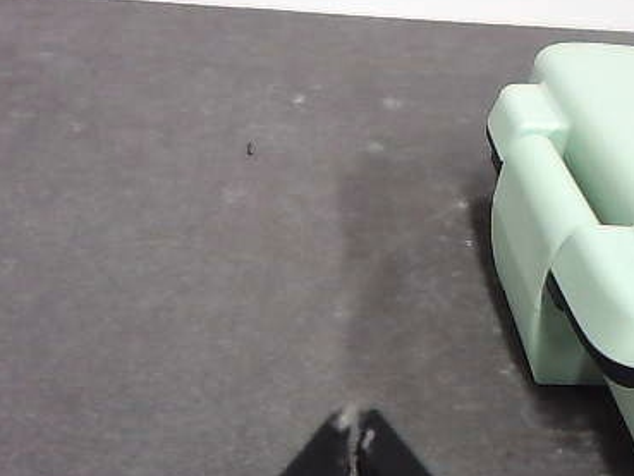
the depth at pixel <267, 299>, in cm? 33.8 cm.
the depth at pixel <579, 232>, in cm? 25.3 cm.
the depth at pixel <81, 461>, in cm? 26.0 cm.
